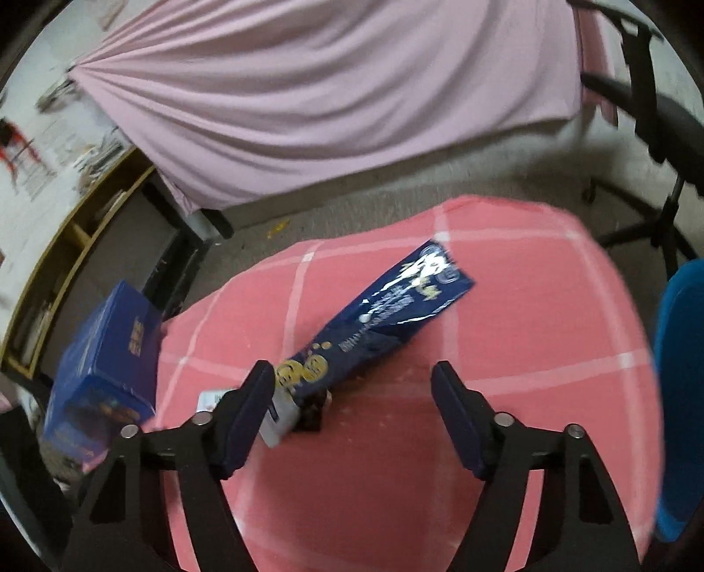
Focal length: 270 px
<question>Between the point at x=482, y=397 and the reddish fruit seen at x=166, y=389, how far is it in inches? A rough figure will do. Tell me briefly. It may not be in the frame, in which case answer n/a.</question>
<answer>n/a</answer>
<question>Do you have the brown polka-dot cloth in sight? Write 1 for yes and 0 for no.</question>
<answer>0</answer>
<question>What margin of depth does the point at x=186, y=185 have over the long dark blue wrapper seen at x=378, y=320 in inches? A rough figure will do. Tell me briefly. It may not be in the frame, in which case answer n/a.</question>
<answer>The point at x=186, y=185 is farther by 29 inches.</answer>
<question>Does this frame include the pink checked counter? Write 1 for yes and 0 for no.</question>
<answer>1</answer>
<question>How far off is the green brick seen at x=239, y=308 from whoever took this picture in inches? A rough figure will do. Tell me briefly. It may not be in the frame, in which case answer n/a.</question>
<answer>n/a</answer>
